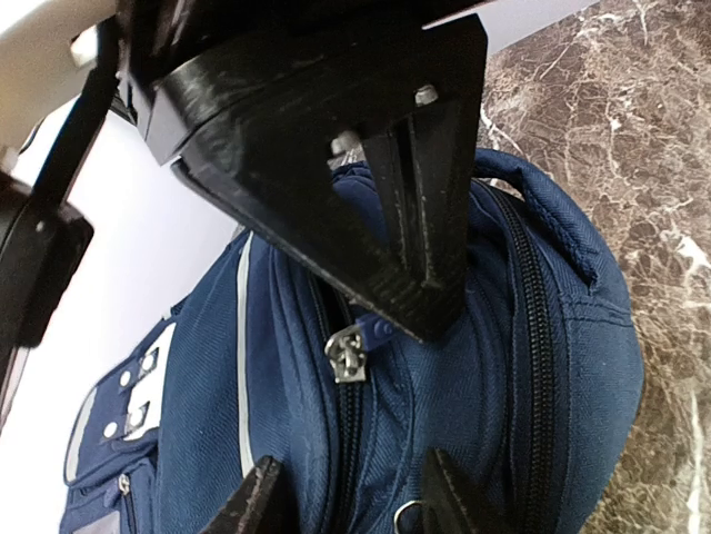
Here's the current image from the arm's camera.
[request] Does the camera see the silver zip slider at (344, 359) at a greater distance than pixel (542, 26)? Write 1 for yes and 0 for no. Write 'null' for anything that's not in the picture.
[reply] 0
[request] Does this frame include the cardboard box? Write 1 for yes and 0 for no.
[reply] 0
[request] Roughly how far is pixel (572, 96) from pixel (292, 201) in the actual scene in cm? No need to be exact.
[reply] 24
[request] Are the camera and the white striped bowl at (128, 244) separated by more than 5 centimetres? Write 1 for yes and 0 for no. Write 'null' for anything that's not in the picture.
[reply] null
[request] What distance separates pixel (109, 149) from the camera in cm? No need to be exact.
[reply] 54
